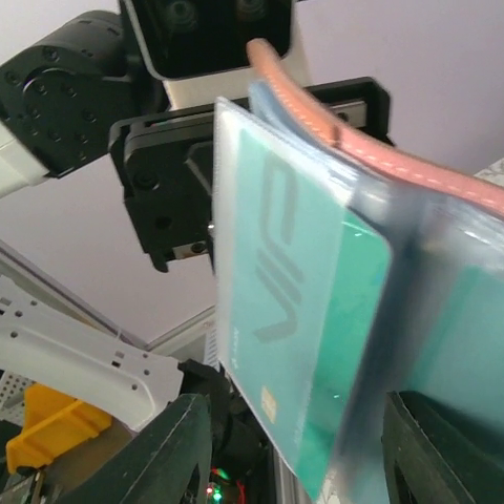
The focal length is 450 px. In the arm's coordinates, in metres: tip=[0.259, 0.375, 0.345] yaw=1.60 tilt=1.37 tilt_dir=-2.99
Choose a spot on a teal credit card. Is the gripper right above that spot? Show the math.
Teal credit card: pixel (312, 256)
Going straight down, the gripper lands at: (331, 441)
Gap right in the picture ≈ 0.017 m, after correcting for the viewing angle (in raw pixels, the point is left of the landing spot)
Gap up in the picture ≈ 0.016 m
Picture right, in the arm's axes = (cos(yaw), sin(yaw)) = (cos(1.60), sin(1.60)) = (-0.029, 1.000)
Picture up, in the arm's axes = (-sin(yaw), cos(yaw)) = (-1.000, -0.029)
Move = gap right * picture right + gap up * picture up = 0.017 * (-0.029, 1.000) + 0.016 * (-1.000, -0.029) = (-0.016, 0.017) m
New position = tip + move = (0.259, 0.375) + (-0.016, 0.017) = (0.243, 0.392) m
Distance to move = sqrt((-0.016)^2 + 0.017^2) = 0.023 m
Lined up (within 0.02 m)? 0.023 >= 0.02, so no
